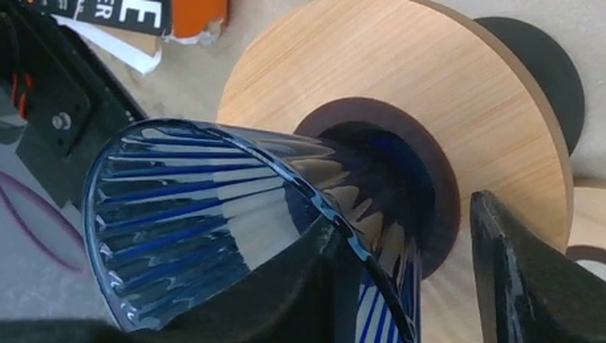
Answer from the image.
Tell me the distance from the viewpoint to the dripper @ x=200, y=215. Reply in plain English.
Depth: 0.170m.

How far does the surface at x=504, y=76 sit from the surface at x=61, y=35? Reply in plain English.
Just about 0.399m.

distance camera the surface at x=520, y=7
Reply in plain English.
That's 0.266m.

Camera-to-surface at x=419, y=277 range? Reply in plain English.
I'd estimate 0.162m.

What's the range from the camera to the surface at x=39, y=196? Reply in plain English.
It's about 0.542m away.

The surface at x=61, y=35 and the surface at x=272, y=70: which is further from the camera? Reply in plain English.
The surface at x=61, y=35, it's more distant.

